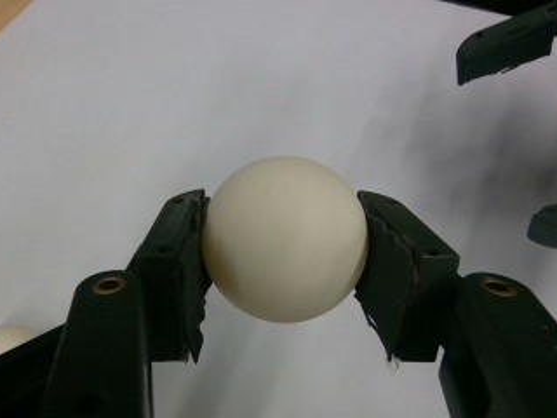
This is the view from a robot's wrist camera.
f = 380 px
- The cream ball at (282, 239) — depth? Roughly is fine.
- Roughly 0.07 m.
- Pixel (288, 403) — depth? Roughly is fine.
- Roughly 0.18 m.
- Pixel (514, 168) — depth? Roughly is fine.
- Roughly 0.24 m.
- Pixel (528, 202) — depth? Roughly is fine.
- Roughly 0.23 m.
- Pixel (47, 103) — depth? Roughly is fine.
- Roughly 0.26 m.
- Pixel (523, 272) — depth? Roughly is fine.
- Roughly 0.22 m.
